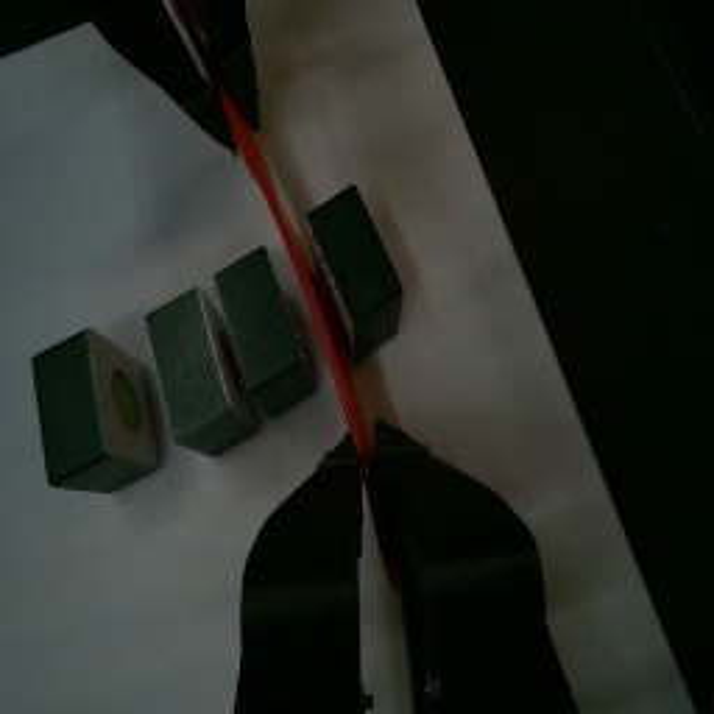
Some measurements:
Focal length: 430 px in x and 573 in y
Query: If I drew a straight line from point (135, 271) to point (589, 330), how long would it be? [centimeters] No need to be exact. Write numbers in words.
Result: seventeen centimetres
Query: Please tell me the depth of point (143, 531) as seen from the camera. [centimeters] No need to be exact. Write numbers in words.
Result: fifteen centimetres
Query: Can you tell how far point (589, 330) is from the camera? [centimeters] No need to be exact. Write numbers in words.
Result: fifteen centimetres
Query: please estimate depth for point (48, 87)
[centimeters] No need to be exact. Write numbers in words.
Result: twenty centimetres
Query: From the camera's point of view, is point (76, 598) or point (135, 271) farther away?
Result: point (135, 271)
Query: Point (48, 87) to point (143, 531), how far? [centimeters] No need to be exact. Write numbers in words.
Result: sixteen centimetres
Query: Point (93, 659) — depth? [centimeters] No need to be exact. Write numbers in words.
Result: fourteen centimetres
